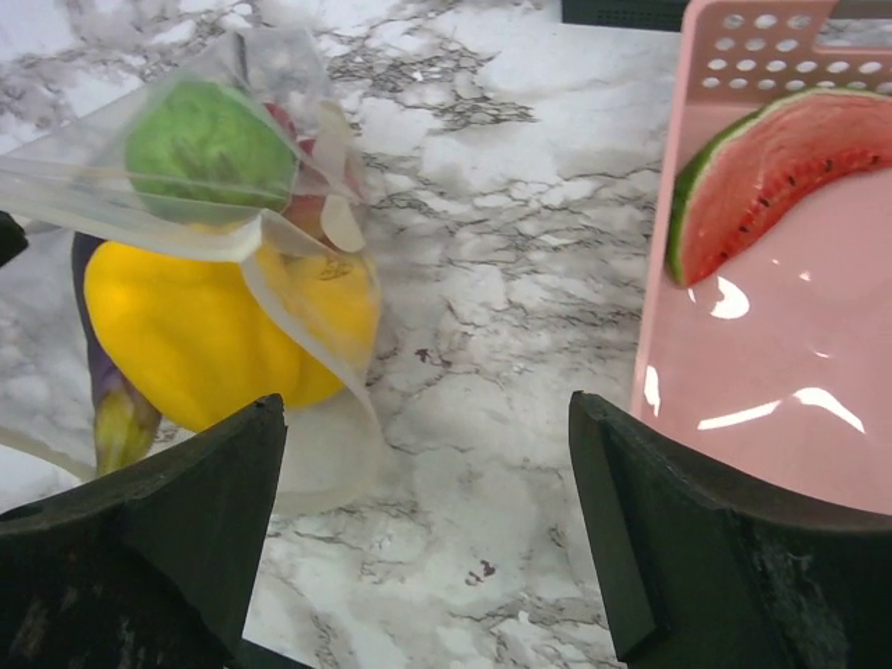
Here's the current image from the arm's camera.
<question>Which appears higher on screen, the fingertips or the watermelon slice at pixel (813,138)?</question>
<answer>the watermelon slice at pixel (813,138)</answer>
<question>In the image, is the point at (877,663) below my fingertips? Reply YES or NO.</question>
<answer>YES</answer>
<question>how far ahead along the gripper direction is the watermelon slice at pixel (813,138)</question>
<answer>0.186 m</answer>
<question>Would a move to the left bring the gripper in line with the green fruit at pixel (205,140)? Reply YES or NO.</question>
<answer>YES</answer>
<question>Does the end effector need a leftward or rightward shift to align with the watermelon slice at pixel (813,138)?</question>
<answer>right</answer>
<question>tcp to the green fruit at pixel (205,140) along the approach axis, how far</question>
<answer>0.130 m</answer>
